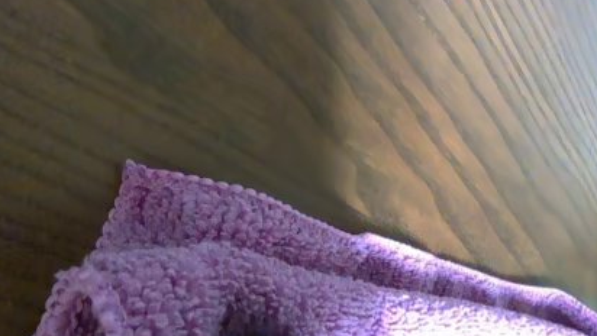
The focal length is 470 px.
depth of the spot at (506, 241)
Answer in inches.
8.6 in
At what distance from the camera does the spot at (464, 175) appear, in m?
0.184 m
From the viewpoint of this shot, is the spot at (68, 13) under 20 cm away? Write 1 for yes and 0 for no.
1
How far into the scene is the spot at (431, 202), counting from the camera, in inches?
6.7 in
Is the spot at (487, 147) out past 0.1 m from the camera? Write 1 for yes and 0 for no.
1
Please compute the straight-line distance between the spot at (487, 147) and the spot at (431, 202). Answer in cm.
4.3 cm
